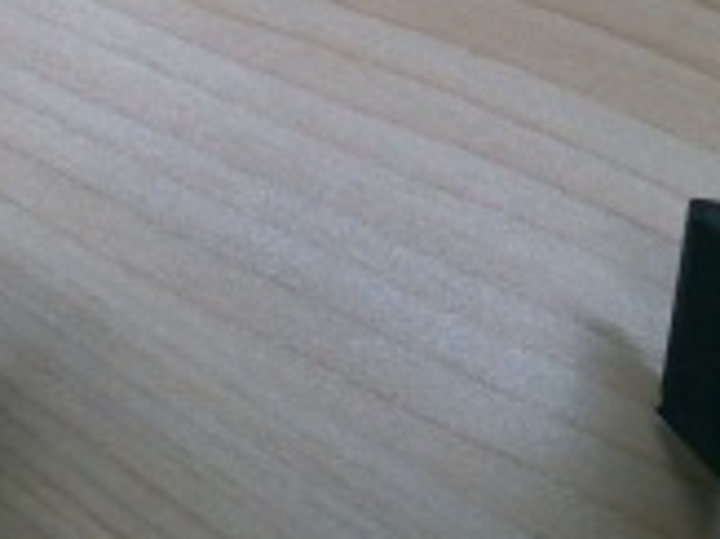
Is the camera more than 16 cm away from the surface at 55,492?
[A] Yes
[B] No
[B] No
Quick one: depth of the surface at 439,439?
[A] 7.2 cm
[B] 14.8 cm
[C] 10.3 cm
[C] 10.3 cm
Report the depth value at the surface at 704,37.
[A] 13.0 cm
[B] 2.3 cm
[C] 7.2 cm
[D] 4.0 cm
[A] 13.0 cm
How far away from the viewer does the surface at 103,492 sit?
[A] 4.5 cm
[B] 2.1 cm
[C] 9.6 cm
[C] 9.6 cm
